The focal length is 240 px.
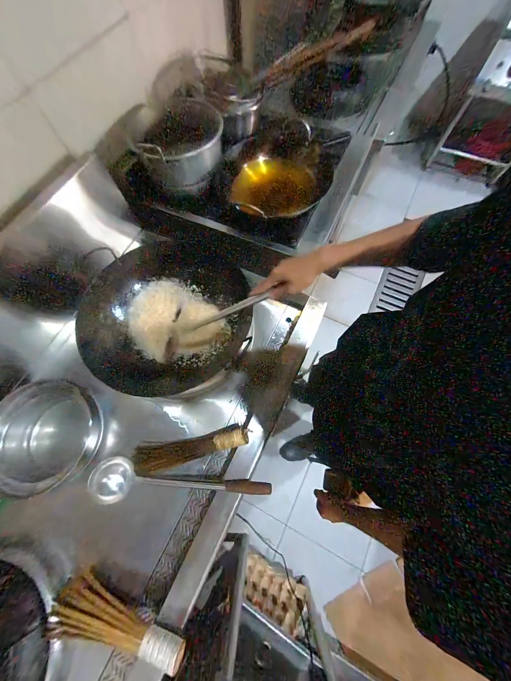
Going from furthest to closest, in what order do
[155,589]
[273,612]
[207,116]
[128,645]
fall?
[273,612] > [207,116] > [155,589] > [128,645]

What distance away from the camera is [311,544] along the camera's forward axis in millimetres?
1255

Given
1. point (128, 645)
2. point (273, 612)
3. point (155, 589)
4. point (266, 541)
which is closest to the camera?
point (128, 645)

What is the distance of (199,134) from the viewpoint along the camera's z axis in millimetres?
868

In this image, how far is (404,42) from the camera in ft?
5.465

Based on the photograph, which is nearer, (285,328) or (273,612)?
(285,328)

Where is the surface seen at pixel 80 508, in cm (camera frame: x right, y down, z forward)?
(-50.8, 48.7, 70.6)

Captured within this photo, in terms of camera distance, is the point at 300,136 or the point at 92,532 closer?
the point at 92,532

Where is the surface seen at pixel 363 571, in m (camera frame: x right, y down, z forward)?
(0.550, 1.171, 1.237)

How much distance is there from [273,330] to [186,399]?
0.363 m

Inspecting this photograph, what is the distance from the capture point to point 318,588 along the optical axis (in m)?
1.180

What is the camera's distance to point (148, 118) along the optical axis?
77.8 centimetres

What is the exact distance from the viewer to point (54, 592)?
1.882 feet

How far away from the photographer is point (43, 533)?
643mm

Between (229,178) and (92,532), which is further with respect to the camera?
(229,178)

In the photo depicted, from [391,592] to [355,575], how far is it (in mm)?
203

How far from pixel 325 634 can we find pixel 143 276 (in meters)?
1.664

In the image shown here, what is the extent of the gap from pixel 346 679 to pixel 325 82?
2438 millimetres

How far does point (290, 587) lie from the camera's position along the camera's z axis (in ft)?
3.476

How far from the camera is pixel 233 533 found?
123.9 cm

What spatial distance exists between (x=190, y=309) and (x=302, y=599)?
4.492 feet

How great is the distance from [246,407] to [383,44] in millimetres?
2227

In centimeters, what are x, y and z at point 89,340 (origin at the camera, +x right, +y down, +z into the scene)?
(-45.2, -0.1, 66.4)
